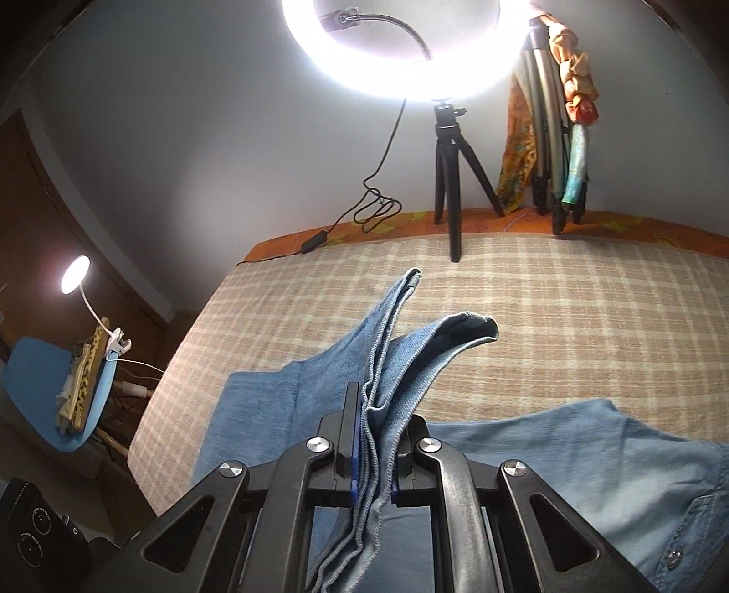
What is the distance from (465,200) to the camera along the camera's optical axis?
40.0 cm

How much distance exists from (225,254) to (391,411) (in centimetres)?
85.6

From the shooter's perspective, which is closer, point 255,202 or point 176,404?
point 176,404

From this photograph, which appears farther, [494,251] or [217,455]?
[494,251]

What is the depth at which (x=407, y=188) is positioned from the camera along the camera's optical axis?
0.431 m

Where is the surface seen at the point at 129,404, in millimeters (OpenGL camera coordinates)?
(-1006, -383, -851)

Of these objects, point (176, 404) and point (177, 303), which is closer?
point (176, 404)

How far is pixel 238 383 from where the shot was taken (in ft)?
1.140

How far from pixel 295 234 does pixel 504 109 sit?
0.489 metres

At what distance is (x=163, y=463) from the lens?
0.312 meters

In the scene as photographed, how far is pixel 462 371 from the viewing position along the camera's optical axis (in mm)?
255

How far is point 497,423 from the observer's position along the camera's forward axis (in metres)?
0.202

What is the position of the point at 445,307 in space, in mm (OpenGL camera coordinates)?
(94, 10, -311)

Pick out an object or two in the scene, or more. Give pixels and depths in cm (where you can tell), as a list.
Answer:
- ring light (392, 50)
- checked bed (570, 297): 25.3 cm

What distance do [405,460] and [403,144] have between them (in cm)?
42.5

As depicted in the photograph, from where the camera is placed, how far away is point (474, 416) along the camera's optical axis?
223 millimetres

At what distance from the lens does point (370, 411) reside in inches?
3.72

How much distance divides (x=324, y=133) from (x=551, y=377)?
18.37 inches
